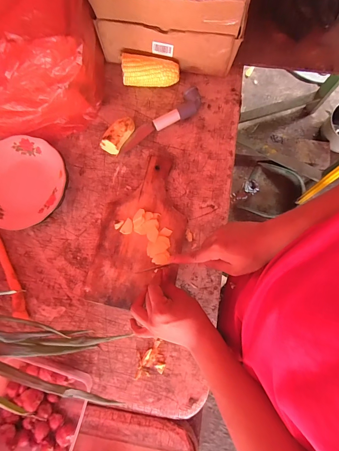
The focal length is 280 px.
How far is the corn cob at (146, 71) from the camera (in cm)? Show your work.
Edges: (121, 68), (179, 73)
Physical size across the line of sight: about 12.1 cm
Size in the image = sqrt((179 - 121)^2 + (73 - 68)^2) = 58 px
Distance = focal length * physical size / size in the image = 280 * 12.1 / 58 = 58.4 cm
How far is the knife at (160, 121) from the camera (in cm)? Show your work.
Edges: (118, 154), (199, 92)
Physical size across the line of sight: about 20.6 cm
Size in the image = sqrt((199 - 118)^2 + (154 - 92)^2) = 102 px
Distance = focal length * physical size / size in the image = 280 * 20.6 / 102 = 56.5 cm
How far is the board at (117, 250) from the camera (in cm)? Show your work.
Edges: (163, 154), (121, 308)
Physical size across the line of sight: about 31.1 cm
Size in the image = sqrt((163 - 121)^2 + (308 - 154)^2) = 160 px
Distance = focal length * physical size / size in the image = 280 * 31.1 / 160 = 54.4 cm
